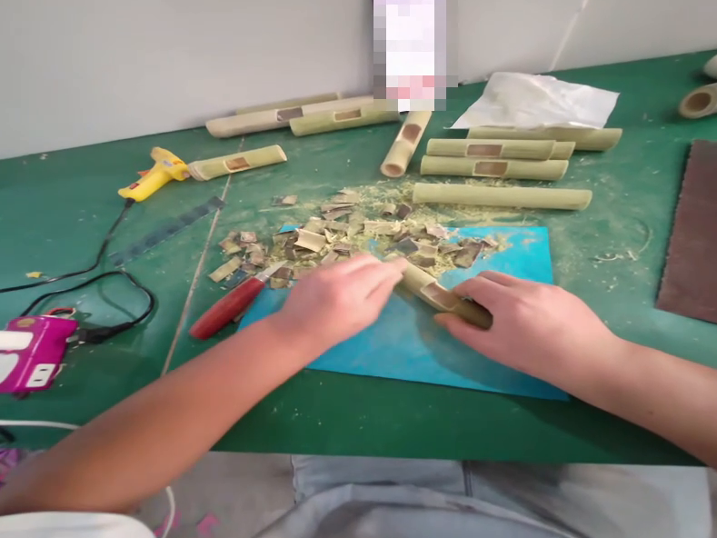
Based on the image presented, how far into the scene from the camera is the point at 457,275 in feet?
0.956

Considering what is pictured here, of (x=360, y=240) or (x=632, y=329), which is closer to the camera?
(x=632, y=329)

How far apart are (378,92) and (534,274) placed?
0.367m

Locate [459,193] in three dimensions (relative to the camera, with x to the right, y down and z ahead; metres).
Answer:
(0.110, -0.108, 0.319)

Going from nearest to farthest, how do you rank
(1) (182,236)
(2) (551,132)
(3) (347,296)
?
1. (3) (347,296)
2. (2) (551,132)
3. (1) (182,236)

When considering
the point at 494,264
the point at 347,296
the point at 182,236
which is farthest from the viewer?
the point at 182,236

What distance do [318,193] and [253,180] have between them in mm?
111

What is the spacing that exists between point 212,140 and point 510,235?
0.515 m

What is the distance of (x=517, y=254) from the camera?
0.944ft

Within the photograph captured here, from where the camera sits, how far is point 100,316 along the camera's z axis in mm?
366

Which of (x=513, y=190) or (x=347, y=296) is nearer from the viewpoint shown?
(x=347, y=296)

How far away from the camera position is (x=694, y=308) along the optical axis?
23.2 cm

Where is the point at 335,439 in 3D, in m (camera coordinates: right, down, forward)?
(-0.018, 0.186, 0.241)

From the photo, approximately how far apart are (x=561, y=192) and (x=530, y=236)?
0.063 metres

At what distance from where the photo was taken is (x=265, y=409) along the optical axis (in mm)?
262

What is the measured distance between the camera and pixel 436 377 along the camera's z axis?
24.4 cm

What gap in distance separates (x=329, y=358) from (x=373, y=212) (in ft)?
0.721

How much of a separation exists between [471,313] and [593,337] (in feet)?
0.268

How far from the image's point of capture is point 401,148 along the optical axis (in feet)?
1.224

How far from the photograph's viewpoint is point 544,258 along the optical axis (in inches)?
10.96

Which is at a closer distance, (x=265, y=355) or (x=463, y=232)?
(x=265, y=355)

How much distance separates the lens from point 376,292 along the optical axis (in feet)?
0.796

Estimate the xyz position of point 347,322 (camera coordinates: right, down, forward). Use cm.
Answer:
(-0.9, 5.7, 23.3)
